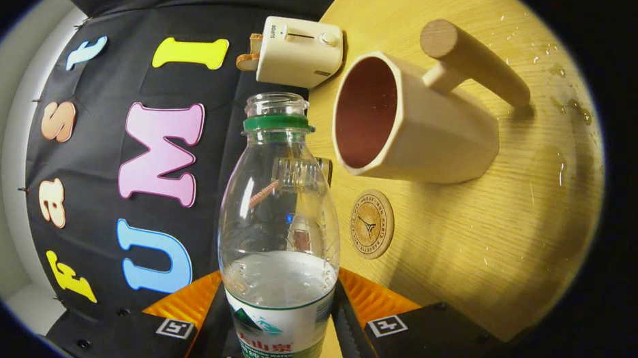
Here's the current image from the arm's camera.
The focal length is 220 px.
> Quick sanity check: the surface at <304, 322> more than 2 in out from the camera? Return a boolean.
True
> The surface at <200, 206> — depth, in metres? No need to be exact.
0.59 m.
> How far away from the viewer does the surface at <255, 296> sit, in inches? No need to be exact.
3 in.
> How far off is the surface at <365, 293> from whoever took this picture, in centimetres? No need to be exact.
10 cm.
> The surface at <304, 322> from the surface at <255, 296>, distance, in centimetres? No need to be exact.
3 cm.
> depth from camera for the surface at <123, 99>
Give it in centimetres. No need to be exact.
49 cm.
